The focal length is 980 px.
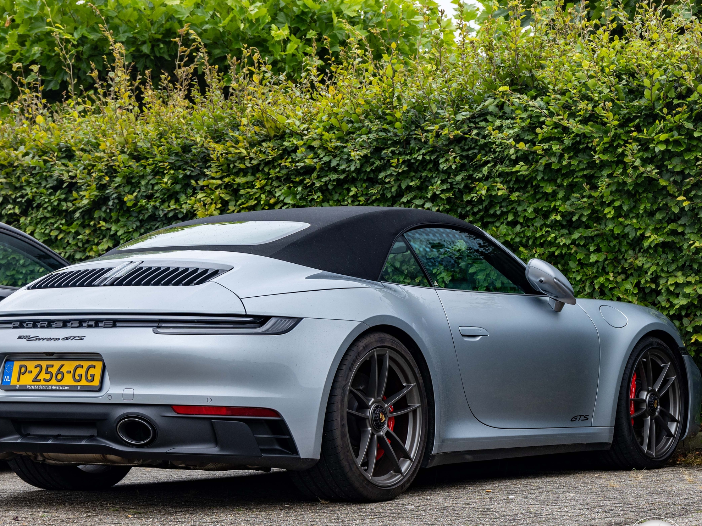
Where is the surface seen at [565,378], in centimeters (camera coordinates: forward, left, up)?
(525, -115, -62)

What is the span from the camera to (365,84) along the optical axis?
7.74 metres

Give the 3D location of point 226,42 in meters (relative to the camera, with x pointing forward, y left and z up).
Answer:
(15.58, 1.97, 3.50)

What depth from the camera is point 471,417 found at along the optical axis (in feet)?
15.4

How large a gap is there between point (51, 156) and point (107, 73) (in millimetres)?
7392

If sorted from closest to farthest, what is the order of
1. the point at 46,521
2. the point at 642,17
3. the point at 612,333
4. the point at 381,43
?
the point at 46,521 → the point at 612,333 → the point at 642,17 → the point at 381,43

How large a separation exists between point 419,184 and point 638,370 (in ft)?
7.44

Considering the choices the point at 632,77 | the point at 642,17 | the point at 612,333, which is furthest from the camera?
the point at 642,17

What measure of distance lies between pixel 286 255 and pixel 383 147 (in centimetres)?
329

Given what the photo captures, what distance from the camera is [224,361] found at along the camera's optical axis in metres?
3.79

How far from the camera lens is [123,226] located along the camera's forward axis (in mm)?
8597

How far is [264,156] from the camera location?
26.0 ft

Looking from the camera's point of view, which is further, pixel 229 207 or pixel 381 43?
pixel 381 43

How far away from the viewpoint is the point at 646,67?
21.4 feet

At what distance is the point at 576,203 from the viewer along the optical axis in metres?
6.72

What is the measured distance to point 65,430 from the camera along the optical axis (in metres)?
3.96

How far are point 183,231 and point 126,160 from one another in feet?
12.8

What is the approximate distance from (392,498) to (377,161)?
3.57 metres

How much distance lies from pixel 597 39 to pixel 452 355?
3567mm

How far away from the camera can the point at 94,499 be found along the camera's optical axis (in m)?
4.63

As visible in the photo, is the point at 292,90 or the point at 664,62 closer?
the point at 664,62

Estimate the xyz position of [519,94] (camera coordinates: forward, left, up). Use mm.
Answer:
(6974, -1191, 1192)

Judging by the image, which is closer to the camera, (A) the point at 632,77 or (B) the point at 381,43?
(A) the point at 632,77
